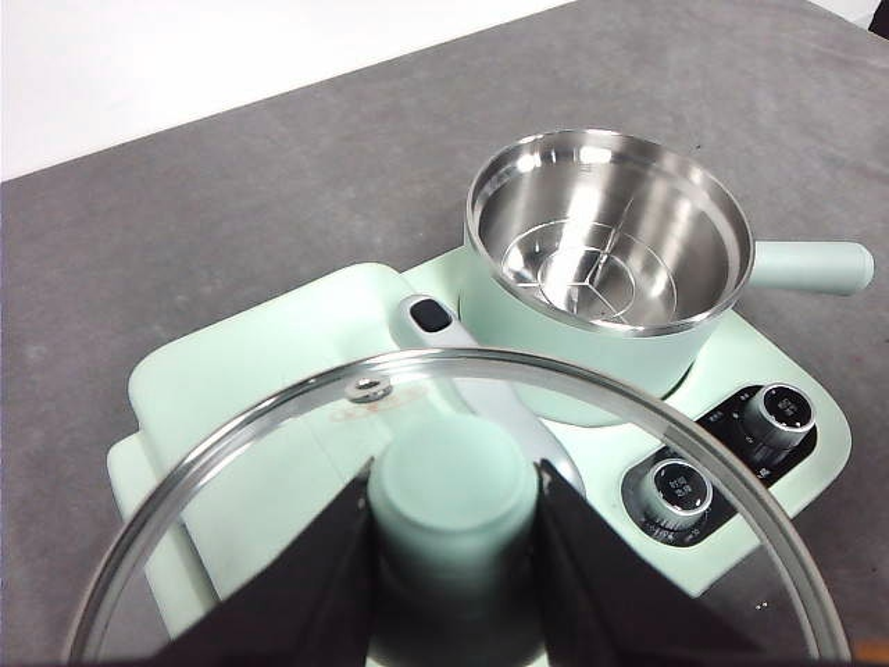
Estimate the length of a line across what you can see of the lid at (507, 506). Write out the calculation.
Real size ≈ 14.9 cm
Endpoints: (140, 506), (778, 506)
Size in the image = 778 - 140 = 638 px
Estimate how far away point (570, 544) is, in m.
0.09
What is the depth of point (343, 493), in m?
0.11
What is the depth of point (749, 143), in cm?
63.4
